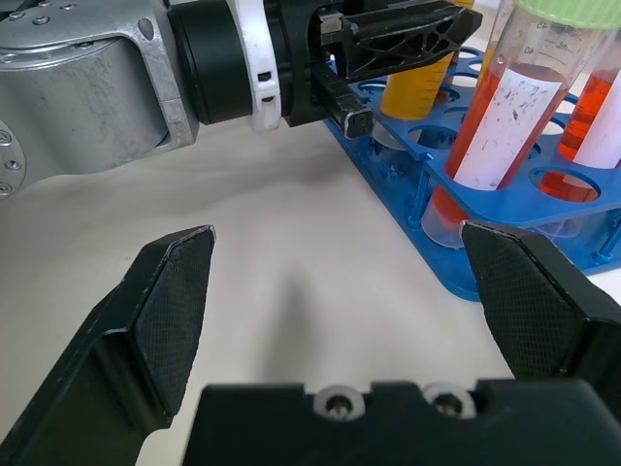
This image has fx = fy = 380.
Question: Quick one: depth of the spot at pixel 408,185?
Answer: 22.2 cm

Question: Say which is nearer to the lens: the spot at pixel 197,300 or the spot at pixel 266,250.
Answer: The spot at pixel 197,300

Question: Can you estimate how far the spot at pixel 120,75 is from the spot at pixel 408,185?
Answer: 15.7 cm

